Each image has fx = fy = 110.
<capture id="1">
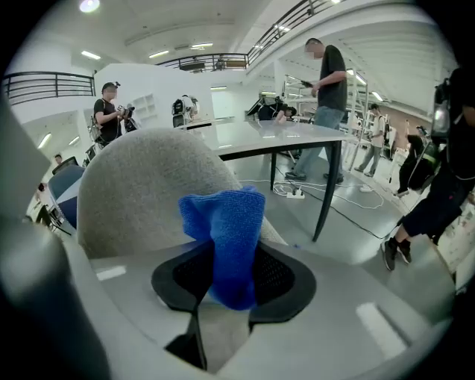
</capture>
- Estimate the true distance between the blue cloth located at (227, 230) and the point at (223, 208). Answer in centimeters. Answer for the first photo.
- 1.9 centimetres.
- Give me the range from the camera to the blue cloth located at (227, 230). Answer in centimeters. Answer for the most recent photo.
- 8.8 centimetres.
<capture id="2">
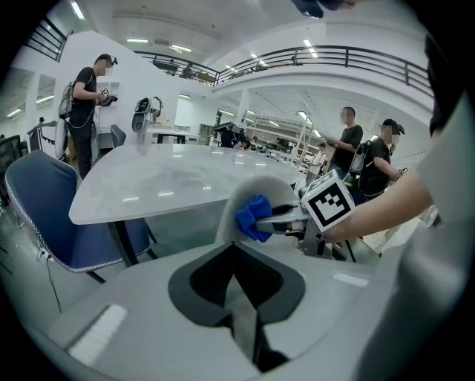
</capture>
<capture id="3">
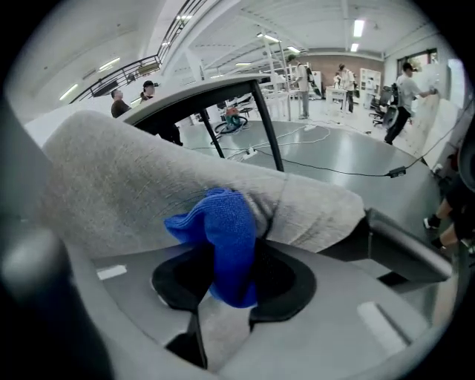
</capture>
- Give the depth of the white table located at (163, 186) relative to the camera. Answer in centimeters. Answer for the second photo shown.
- 22.3 centimetres.
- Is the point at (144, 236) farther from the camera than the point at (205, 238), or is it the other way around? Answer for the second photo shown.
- The point at (205, 238).
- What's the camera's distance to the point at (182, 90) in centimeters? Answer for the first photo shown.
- 214.7 centimetres.
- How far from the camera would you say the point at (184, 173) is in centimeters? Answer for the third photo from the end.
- 11.1 centimetres.
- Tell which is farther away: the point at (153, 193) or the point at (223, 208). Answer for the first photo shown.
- The point at (153, 193).
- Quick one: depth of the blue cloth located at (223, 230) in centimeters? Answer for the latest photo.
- 7.8 centimetres.
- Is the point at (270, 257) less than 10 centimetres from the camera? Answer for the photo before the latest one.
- Yes.
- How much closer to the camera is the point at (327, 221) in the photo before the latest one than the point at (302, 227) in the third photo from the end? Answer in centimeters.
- 66.2 centimetres.
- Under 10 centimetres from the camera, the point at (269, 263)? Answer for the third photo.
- Yes.
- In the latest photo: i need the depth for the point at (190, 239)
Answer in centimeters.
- 9.6 centimetres.
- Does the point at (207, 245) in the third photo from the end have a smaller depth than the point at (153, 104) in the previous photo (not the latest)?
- Yes.
